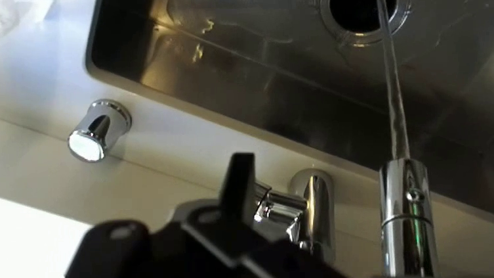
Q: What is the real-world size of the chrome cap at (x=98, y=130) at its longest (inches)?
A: 2.9 in, roughly.
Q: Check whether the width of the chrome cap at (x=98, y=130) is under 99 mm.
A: yep
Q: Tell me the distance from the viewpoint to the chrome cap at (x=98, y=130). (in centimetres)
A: 49.0 cm from the camera.
